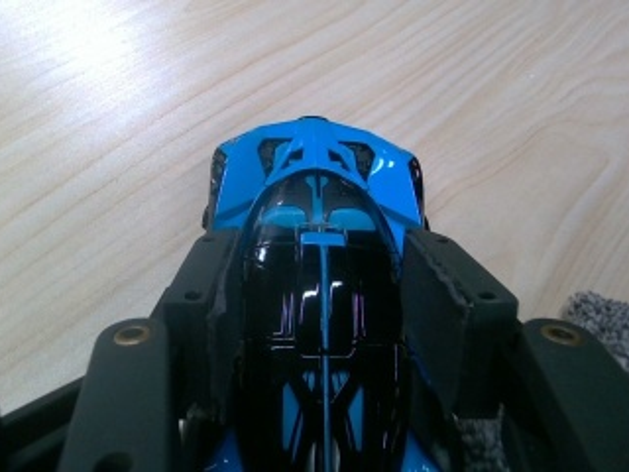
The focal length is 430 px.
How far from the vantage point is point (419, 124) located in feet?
0.603

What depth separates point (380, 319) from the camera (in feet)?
0.303

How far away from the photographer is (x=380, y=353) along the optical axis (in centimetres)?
8.9

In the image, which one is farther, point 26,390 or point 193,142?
point 193,142

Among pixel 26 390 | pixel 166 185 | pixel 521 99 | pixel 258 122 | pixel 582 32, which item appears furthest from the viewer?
pixel 582 32

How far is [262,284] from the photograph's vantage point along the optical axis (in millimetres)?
92

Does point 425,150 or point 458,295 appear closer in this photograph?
point 458,295

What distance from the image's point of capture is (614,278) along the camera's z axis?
0.158 m

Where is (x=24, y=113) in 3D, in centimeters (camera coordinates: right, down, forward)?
(-11.6, -4.9, 16.1)

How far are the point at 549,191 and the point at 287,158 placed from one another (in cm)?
11.1

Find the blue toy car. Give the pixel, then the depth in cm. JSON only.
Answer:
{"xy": [317, 185], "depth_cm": 11.6}

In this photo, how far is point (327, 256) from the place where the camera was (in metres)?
0.094

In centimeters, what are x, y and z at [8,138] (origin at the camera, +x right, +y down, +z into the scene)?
(-11.7, -3.7, 15.4)

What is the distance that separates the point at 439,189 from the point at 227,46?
0.115 m

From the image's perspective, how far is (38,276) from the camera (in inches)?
5.12

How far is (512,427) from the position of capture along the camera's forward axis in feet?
0.230

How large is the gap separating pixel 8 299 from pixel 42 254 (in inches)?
0.67

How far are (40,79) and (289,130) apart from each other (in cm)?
11.6
